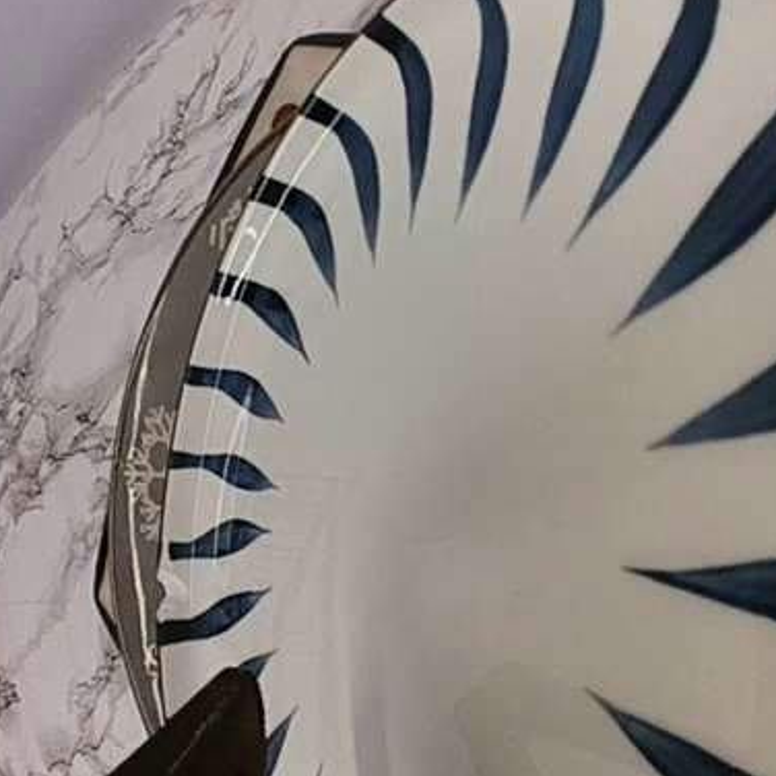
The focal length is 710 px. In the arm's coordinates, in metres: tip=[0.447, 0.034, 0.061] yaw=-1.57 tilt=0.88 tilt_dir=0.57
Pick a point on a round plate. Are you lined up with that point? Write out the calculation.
Round plate: at (661, 473)
Where the gripper would land if lowered vertically: (616, 654)
Offset right in the picture ~ 0.010 m
Offset up in the picture ~ 0.036 m
Picture right, in the arm's axes = (cos(yaw), sin(yaw)) = (cos(-1.57), sin(-1.57)) = (0.001, -1.000)
Picture up, in the arm's axes = (-sin(yaw), cos(yaw)) = (1.000, 0.001)
Move = offset right * picture right + offset up * picture up = 0.010 * (0.001, -1.000) + 0.036 * (1.000, 0.001) = (0.036, -0.010) m
New position = tip + move = (0.447, 0.034) + (0.036, -0.010) = (0.483, 0.024) m
Length of the move = sqrt(0.036**2 + (-0.010)**2) = 0.037 m
Lined up (within 0.02 m)? 0.037 >= 0.02, so no
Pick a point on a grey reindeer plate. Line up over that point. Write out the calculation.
Grey reindeer plate: at (128, 545)
Where the gripper would land if lowered vertically: (616, 654)
Offset right in the picture ~ -0.139 m
Offset up in the picture ~ 0.017 m
Picture right, in the arm's axes = (cos(yaw), sin(yaw)) = (cos(-1.57), sin(-1.57)) = (0.001, -1.000)
Picture up, in the arm's axes = (-sin(yaw), cos(yaw)) = (1.000, 0.001)
Move = offset right * picture right + offset up * picture up = -0.139 * (0.001, -1.000) + 0.017 * (1.000, 0.001) = (0.017, 0.139) m
New position = tip + move = (0.447, 0.034) + (0.017, 0.139) = (0.464, 0.173) m
Length of the move = sqrt(0.017**2 + 0.139**2) = 0.140 m
Lined up to begin with (within 0.02 m)? 0.140 >= 0.02, so no
